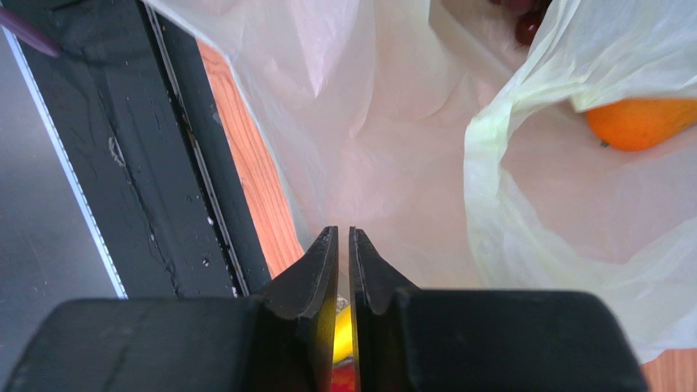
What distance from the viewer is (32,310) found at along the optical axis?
1.241 feet

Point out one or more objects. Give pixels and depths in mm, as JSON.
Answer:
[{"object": "mango", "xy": [634, 122], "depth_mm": 215}]

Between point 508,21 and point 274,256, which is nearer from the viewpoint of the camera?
point 508,21

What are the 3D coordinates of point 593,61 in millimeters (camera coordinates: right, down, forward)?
(111, -59, 154)

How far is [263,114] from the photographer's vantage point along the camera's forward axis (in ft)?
0.819

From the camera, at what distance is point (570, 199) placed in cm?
26.5

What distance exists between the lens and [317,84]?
0.795ft

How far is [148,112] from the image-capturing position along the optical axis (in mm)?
306

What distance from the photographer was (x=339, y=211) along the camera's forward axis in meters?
0.257

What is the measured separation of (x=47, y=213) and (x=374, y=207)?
0.326 m

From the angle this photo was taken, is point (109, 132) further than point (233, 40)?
Yes

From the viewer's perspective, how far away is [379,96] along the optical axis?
0.838 ft

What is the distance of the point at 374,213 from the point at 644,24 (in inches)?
7.12

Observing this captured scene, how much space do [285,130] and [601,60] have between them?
184 mm

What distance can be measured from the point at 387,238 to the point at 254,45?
0.169 m

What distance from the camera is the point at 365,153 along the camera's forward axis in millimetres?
265

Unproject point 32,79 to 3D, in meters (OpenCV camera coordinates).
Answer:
(-0.280, -0.104, 0.312)
